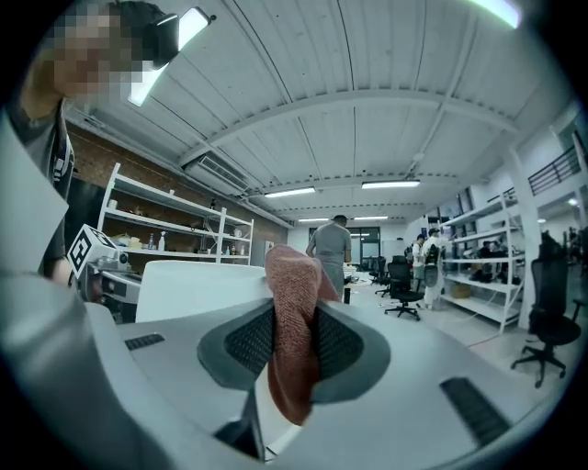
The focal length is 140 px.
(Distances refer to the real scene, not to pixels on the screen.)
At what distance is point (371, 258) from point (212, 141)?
18.149ft

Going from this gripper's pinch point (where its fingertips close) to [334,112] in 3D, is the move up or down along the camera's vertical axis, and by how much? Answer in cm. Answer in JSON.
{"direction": "up", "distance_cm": 158.1}

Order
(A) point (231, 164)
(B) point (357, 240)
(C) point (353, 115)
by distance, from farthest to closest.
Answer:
(B) point (357, 240) > (A) point (231, 164) > (C) point (353, 115)

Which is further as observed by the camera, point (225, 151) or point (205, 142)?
point (225, 151)

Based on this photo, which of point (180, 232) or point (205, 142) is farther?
point (180, 232)

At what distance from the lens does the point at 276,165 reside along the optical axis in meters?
2.733

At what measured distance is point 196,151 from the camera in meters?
1.916

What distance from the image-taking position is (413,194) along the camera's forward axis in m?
3.094

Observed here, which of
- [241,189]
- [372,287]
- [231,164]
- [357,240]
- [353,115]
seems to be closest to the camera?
[353,115]

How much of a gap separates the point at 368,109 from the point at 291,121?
3.400 ft

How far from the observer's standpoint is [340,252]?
1504 mm

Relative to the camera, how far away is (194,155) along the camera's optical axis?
1979 millimetres

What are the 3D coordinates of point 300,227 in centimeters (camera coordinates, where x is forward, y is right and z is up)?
(538.9, 23.3, 15.4)

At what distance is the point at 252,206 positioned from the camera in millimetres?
4048

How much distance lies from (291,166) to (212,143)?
155.8cm

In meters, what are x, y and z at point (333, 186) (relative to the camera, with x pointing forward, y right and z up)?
(3.038, 0.874, 1.018)

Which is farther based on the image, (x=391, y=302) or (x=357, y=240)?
(x=357, y=240)

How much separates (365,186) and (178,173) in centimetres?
379.8

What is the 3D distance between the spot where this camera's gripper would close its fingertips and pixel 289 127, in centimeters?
226.8

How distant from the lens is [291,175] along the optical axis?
309.9 centimetres

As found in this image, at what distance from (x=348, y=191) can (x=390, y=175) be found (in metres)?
1.178

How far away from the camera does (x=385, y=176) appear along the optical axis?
8.661 feet

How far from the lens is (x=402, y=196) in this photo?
3378mm

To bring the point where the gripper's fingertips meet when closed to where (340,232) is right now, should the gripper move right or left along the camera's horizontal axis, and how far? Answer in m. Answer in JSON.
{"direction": "right", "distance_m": 0.519}

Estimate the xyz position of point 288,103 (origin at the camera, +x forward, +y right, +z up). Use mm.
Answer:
(1337, -84, 1564)

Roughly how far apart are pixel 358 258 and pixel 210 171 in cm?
514.2

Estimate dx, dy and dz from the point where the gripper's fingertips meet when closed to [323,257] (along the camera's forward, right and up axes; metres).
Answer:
(1.425, 0.334, -0.245)
